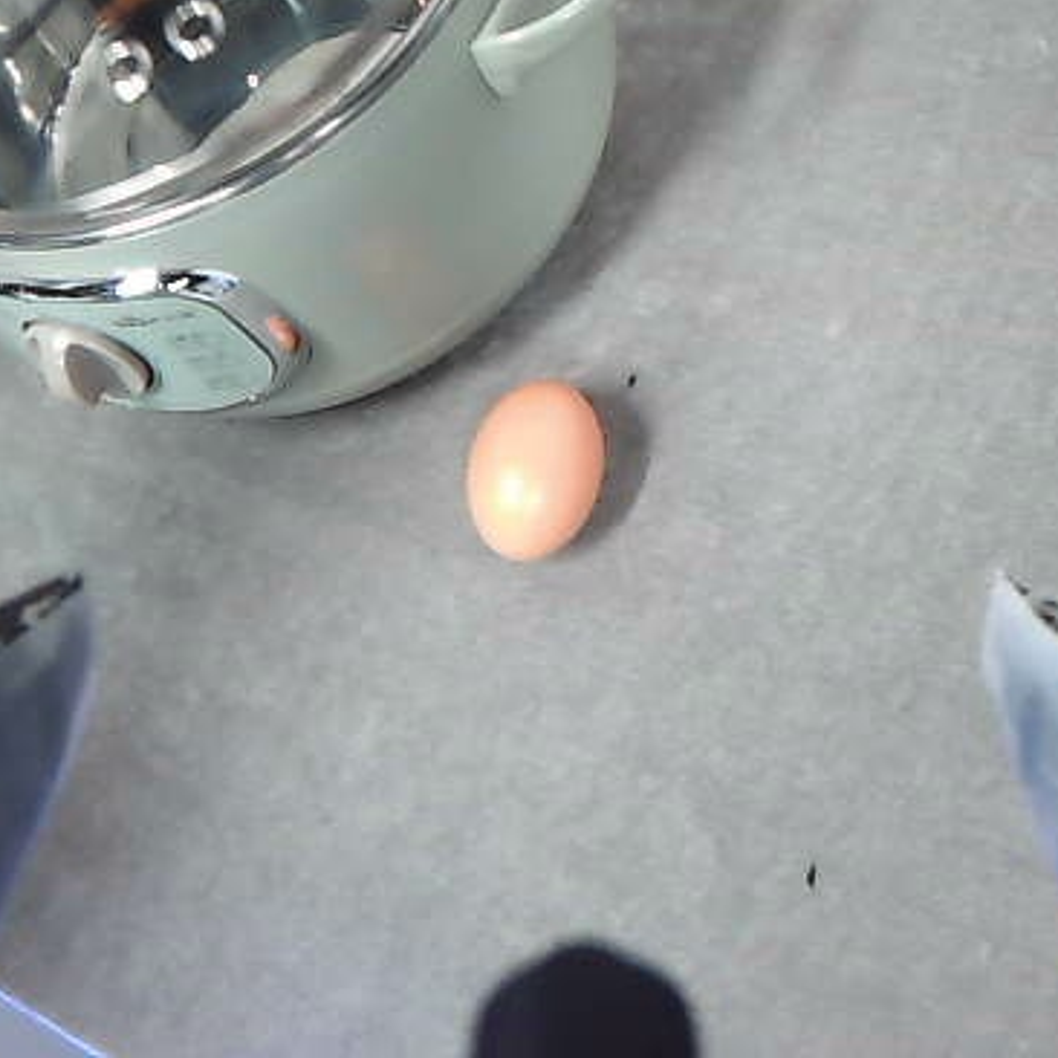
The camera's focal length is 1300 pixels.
How wide should I open the fingers to get around the egg at (536, 452) (inches)? -> 1.7
distance camera the egg at (536, 452)
(Unit: inches) -> 15.7
What's the depth of the knob at (88, 365) in this frame (inches)? -> 15.5
